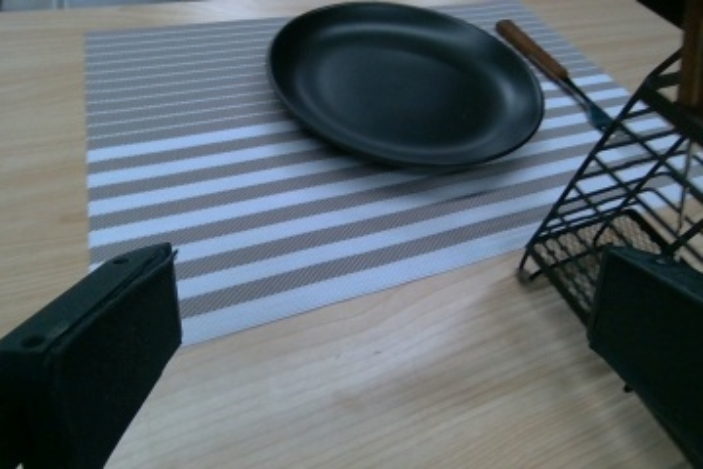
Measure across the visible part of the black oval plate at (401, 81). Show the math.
True size ~ 20.6 cm
Edge pixels: (268, 55), (544, 117)
Size in pixels = sqrt((544 - 268)**2 + (117 - 55)**2) = 283 px
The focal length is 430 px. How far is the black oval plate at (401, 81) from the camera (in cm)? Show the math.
Distance = focal length * true size / size in pixels = 430 * 20.6 / 283 = 31.3 cm
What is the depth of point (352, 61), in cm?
35.1
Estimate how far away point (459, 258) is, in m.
0.251
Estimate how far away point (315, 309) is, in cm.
22.1
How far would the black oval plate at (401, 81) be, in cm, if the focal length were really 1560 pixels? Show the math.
Distance = focal length * true size / size in pixels = 1560 * 20.6 / 283 = 113.6 cm
